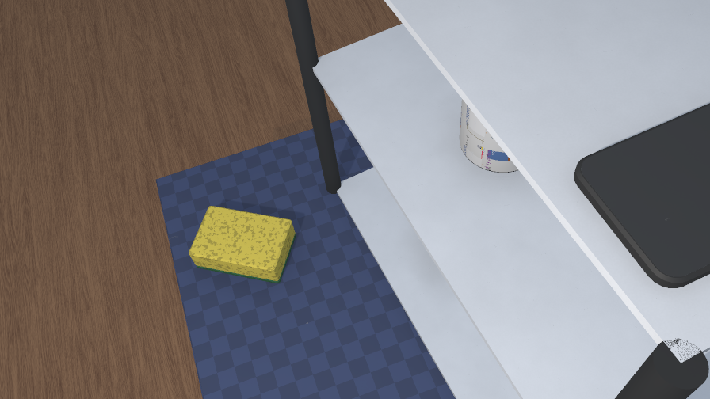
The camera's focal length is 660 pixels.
<question>depth of the sponge at column 243, row 244
Round it.</question>
<answer>around 80 cm</answer>
<question>How far back from the lens is the point at column 57, row 315? Round it.</question>
<answer>around 151 cm</answer>
<question>Check whether the distance from the camera to the point at column 207, row 241 exceeds 130 cm.</question>
<answer>no</answer>
